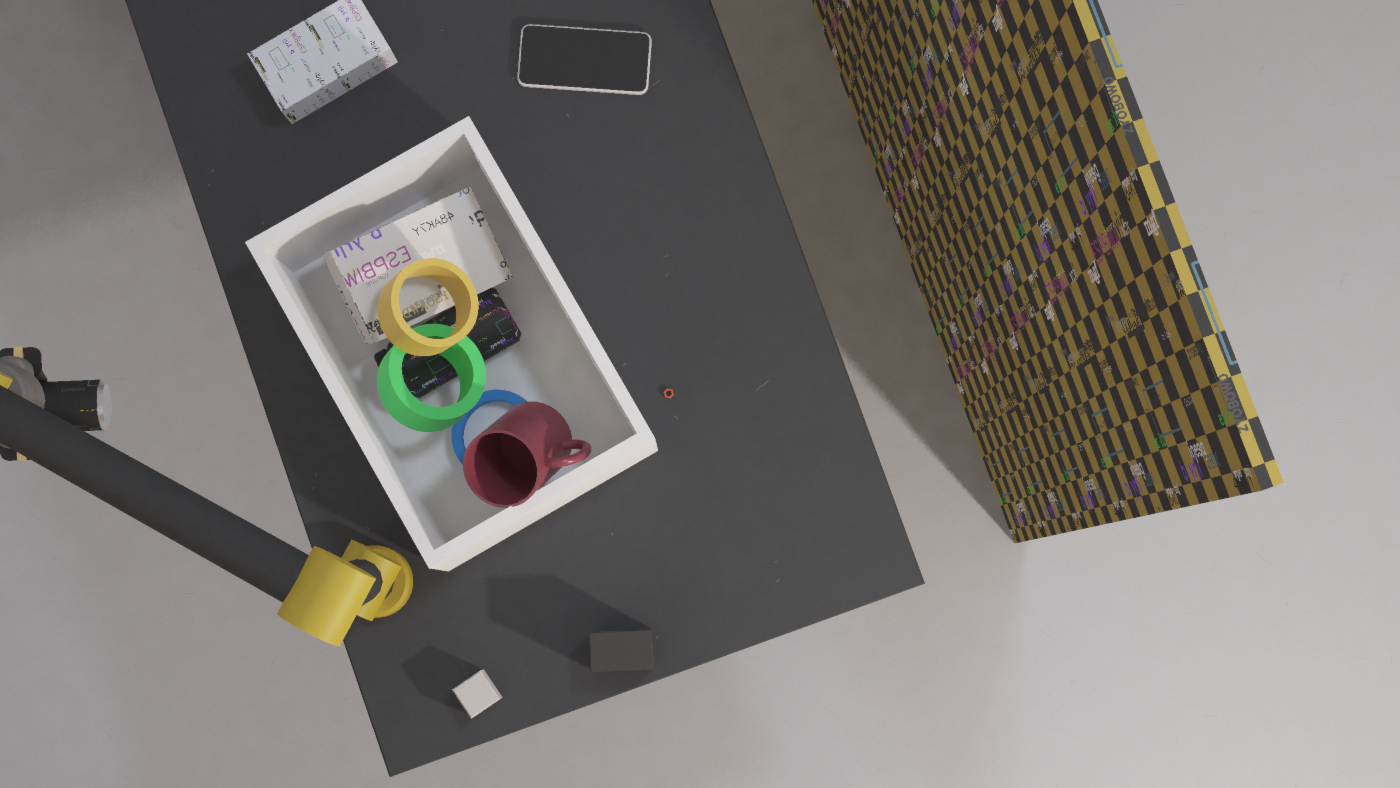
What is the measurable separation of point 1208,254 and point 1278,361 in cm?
19.1

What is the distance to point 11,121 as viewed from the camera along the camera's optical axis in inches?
128.62

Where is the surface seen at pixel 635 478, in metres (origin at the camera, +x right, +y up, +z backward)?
(-0.070, -0.091, -2.335)

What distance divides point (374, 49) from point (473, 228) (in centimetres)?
23.2

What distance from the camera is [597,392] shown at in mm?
2341

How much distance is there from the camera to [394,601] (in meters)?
2.29

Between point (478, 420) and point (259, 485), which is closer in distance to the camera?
point (478, 420)

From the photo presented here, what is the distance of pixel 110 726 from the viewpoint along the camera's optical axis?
3.18 metres

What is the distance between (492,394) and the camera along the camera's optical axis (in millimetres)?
2316

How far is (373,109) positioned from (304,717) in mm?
1147

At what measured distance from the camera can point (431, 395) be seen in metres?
2.34

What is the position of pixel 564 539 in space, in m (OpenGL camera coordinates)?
(-0.146, -0.157, -2.328)

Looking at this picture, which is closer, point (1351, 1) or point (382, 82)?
point (382, 82)

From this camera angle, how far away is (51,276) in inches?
127.69

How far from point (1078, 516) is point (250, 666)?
1.28 m

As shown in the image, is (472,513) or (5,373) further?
(472,513)

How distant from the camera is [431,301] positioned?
2.25 metres
